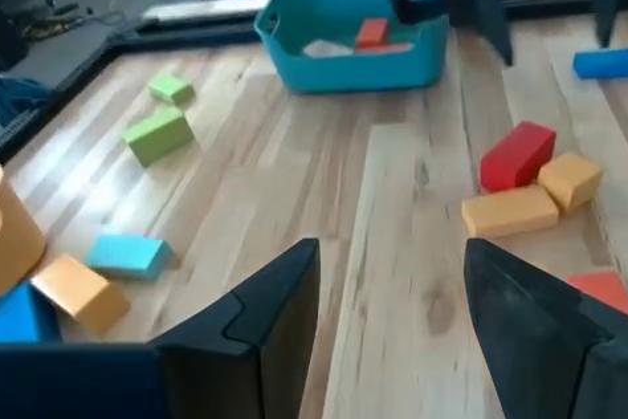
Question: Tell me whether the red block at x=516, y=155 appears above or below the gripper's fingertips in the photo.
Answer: The red block at x=516, y=155 appears above the gripper's fingertips in the photo.

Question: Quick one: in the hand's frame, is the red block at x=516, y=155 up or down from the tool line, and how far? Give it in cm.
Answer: Go 3.3 cm down.

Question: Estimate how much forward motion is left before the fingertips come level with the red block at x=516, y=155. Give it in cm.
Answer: The red block at x=516, y=155: 21.3 cm.

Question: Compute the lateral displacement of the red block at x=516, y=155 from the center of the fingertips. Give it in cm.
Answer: About 10.7 cm to the right.

